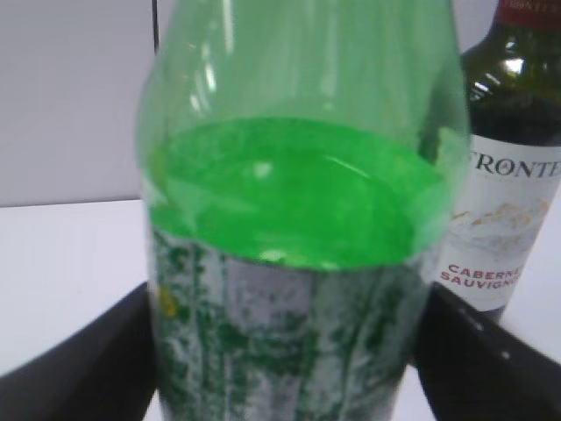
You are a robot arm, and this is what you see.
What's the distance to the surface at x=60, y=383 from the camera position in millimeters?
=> about 71 mm
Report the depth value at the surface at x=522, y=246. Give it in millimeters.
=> about 197 mm
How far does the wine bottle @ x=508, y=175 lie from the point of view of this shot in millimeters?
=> about 177 mm
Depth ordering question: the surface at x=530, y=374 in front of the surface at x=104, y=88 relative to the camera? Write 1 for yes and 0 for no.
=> 1
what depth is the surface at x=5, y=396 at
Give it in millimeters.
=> about 66 mm
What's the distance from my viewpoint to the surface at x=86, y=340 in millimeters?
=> about 86 mm
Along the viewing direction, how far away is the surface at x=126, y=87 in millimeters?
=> about 352 mm
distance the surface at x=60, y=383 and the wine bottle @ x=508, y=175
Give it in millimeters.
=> about 171 mm
